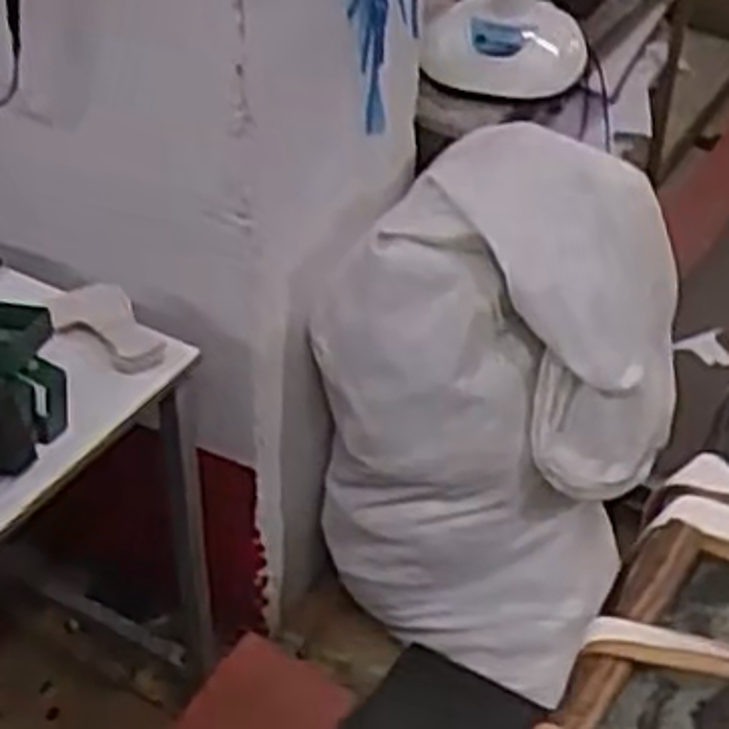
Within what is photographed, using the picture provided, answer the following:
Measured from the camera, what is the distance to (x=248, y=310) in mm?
1638

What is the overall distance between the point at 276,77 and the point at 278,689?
0.885 m

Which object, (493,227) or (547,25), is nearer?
(493,227)

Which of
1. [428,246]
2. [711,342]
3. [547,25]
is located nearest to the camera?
[428,246]

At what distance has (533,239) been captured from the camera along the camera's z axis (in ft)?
5.490

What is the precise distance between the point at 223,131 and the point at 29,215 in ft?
1.141

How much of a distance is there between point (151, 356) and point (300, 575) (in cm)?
72.8

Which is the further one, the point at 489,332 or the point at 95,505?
the point at 95,505

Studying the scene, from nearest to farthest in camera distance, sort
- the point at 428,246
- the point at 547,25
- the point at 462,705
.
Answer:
the point at 428,246 → the point at 462,705 → the point at 547,25

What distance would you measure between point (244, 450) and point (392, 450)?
211 millimetres

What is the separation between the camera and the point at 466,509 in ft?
5.953

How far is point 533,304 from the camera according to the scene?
1669 mm

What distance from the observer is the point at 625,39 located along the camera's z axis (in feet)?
7.711

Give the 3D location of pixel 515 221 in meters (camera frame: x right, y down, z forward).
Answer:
(0.197, -0.186, 1.665)

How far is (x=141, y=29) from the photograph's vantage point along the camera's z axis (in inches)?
58.01

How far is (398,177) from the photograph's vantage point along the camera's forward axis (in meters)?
1.796

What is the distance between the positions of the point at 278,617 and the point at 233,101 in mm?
882

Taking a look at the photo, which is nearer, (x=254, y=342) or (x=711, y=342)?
(x=254, y=342)

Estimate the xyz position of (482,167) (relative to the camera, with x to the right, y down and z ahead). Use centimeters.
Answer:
(15.6, -25.9, 168.2)

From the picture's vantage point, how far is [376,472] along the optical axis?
1.815 m

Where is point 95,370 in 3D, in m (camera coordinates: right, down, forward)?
(-0.291, 0.007, 1.404)

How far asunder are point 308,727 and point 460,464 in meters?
0.443

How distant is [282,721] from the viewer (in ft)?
6.031
